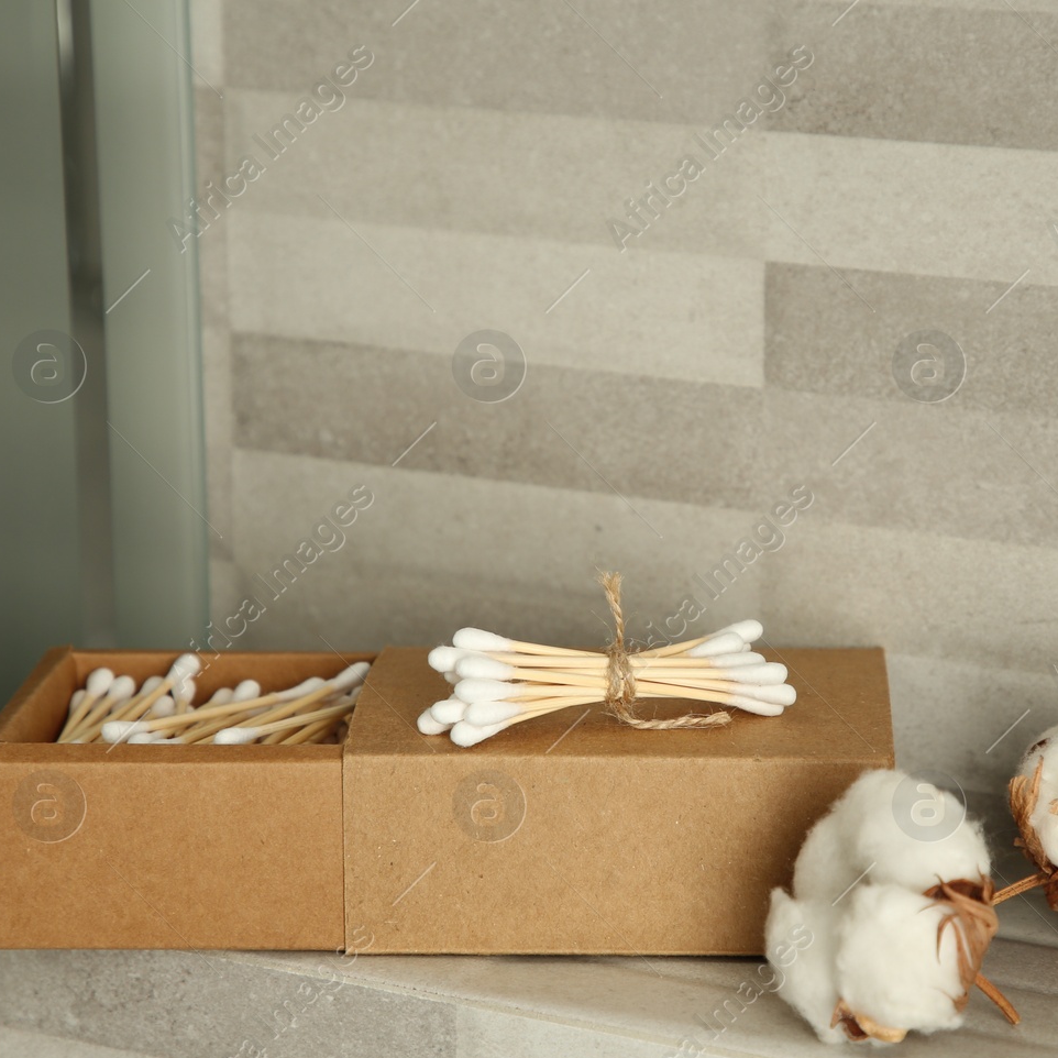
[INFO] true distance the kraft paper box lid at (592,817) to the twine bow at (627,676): 2.9 cm
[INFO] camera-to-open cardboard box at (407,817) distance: 48.3 cm
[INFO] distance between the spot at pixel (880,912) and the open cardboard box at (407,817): 9.9 cm
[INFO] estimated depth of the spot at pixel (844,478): 54.2 cm
